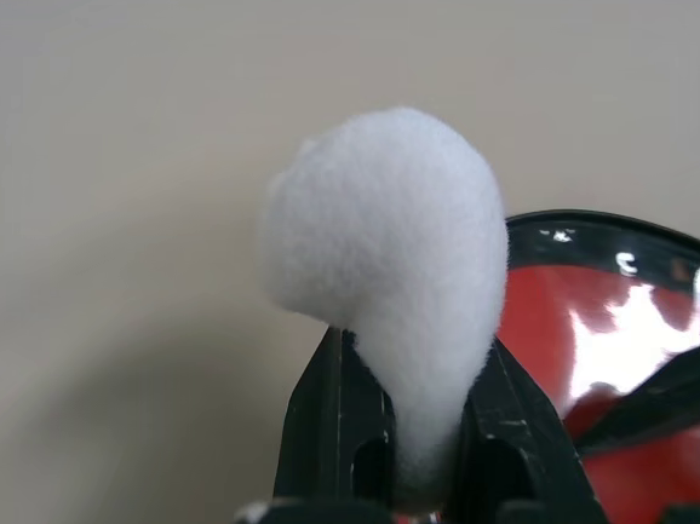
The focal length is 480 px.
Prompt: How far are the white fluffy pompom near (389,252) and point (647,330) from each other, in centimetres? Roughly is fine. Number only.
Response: 14

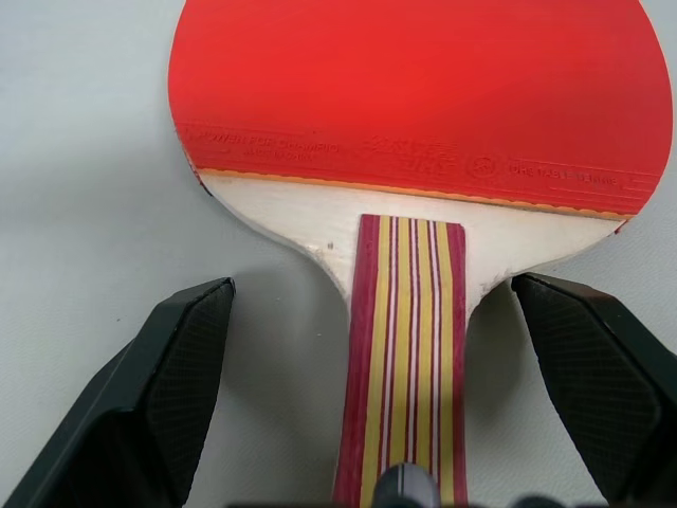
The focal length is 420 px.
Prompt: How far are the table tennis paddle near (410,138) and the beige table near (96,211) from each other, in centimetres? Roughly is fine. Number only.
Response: 9

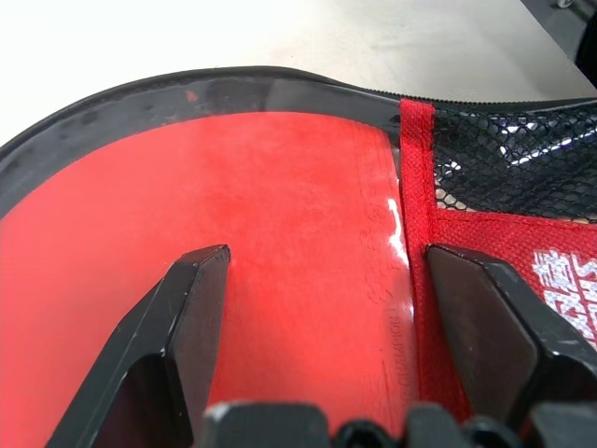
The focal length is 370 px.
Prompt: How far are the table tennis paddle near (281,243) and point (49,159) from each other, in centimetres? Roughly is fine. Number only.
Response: 9

